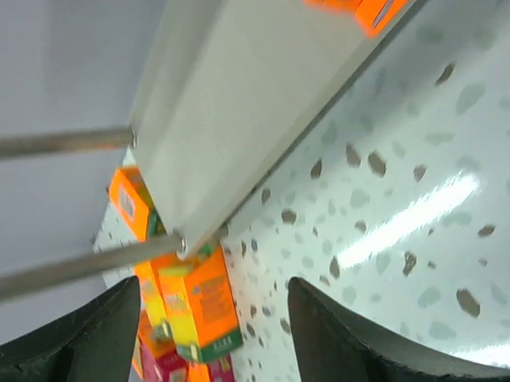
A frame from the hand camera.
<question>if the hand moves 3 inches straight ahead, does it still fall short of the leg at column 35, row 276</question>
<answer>yes</answer>
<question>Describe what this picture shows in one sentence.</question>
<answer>A blurry, tilted view shows dark gripper fingers over a pale speckled surface, with brightly coloured packs beside and on a light-coloured board or shelf.</answer>
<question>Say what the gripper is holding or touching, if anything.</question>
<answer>The gripper doesn't appear to be holding anything.</answer>
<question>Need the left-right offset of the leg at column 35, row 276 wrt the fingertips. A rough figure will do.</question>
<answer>left: 7 inches</answer>
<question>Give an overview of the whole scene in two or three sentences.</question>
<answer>A pale, shiny surface with brown and grey specks fills the right side of the view, and a flat light-coloured board or shelf with metal-looking bars crosses the upper part. Orange, yellow and pink packs are grouped at the lower left, with another orange item at the top edge. Two dark gripper fingers reach in from the bottom of the picture.</answer>
